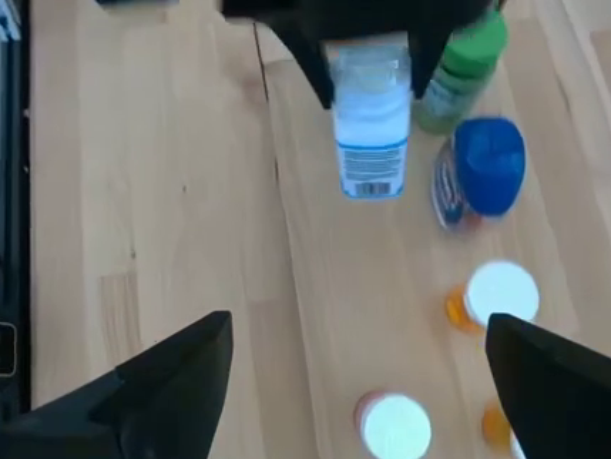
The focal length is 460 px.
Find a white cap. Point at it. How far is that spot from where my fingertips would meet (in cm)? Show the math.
Where the fingertips would meet: at (359, 334), depth ≈ 10.9 cm
White cap: at (502, 291), depth ≈ 29.5 cm
Forward = object depth - fingertip depth = 29.5 - 10.9 = 18.6 cm
Right of the fingertips ≈ 11.0 cm
Down from the fingertips ≈ 0.5 cm
Distance = √(forward² + right² + down²) = √(18.6² + 11.0² + 0.5²) = 21.6 cm
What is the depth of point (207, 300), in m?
0.407
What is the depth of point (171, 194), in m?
0.432
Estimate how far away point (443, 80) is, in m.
0.333
